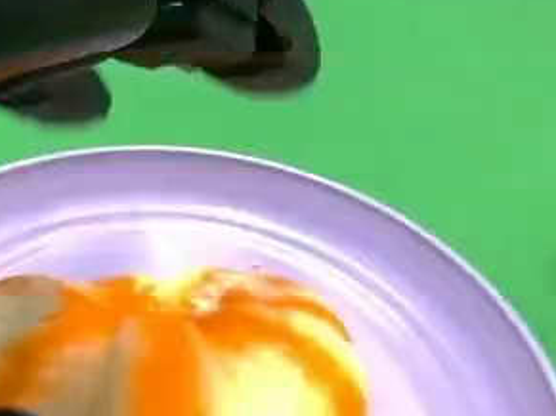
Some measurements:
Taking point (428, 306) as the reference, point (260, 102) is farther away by 14 centimeters.
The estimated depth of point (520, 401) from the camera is 20 centimeters.
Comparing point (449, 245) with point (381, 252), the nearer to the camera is point (381, 252).
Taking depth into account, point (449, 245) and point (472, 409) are 9 centimeters apart.
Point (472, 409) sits 21 centimeters from the camera.
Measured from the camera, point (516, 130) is 38 centimeters away.
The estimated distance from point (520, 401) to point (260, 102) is 21 centimeters.
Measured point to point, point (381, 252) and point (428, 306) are 2 centimeters apart.
